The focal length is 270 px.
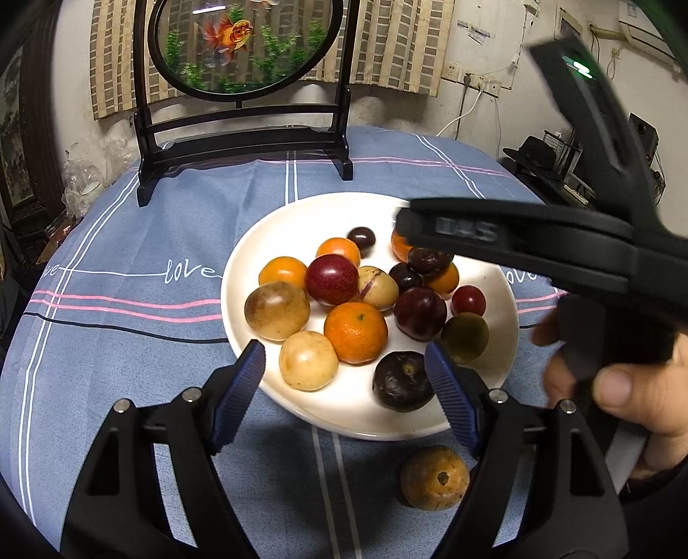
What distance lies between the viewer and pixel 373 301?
0.19 m

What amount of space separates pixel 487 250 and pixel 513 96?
1441mm

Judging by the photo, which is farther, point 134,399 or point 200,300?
point 200,300

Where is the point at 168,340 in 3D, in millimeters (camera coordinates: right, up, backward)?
(-144, -56, -177)

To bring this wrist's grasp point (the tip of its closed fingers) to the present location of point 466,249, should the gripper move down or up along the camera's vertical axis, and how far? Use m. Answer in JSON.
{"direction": "up", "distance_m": 0.042}

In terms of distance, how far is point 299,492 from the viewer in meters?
0.12

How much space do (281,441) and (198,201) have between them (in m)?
0.30

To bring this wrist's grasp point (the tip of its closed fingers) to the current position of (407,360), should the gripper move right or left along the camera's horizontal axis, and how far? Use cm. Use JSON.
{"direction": "right", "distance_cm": 4.3}

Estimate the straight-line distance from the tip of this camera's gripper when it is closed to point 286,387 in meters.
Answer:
0.06

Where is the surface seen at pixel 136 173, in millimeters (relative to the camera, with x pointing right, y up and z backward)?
(-388, 184, -355)

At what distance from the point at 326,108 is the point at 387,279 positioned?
0.33 meters

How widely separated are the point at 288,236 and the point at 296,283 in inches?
3.12

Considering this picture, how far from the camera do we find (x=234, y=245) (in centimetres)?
25.9

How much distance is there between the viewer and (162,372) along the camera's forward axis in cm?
15.7

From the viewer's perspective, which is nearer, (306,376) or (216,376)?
(216,376)

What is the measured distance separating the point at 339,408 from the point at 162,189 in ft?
1.33

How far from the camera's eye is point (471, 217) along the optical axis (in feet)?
0.26

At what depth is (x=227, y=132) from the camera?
368mm

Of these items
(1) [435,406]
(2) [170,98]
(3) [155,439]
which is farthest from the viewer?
(2) [170,98]

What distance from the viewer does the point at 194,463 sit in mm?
44

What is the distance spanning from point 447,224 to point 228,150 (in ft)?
1.35

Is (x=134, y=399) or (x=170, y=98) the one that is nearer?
(x=134, y=399)

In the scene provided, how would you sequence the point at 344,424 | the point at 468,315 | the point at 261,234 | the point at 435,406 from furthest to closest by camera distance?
the point at 261,234 → the point at 468,315 → the point at 435,406 → the point at 344,424

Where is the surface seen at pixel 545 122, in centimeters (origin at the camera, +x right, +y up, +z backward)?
(111.2, 82.5, -95.7)

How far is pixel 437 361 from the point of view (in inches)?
3.99

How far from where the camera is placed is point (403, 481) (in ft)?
0.39

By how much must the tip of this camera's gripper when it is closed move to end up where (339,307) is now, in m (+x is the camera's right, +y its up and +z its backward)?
(-0.003, 0.011, -0.051)
